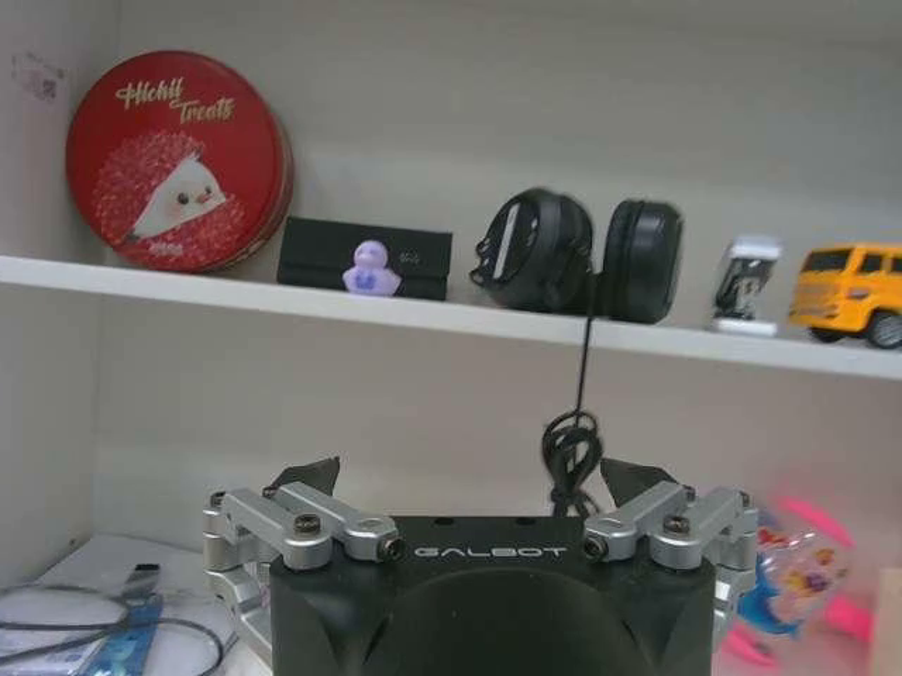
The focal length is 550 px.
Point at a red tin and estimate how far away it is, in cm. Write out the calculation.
Pixel: (176, 161)
Endpoints: (96, 82), (259, 245)
Apparent span = √((259 - 96)² + (245 - 82)²) = 231 px
Actual span ≈ 22.2 cm
Distance = focal length × actual span / apparent span = 550 × 22.2 / 231 = 52.9 cm
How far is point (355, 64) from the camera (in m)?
0.603
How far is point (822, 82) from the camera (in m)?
0.594
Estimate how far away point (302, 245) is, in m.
0.528
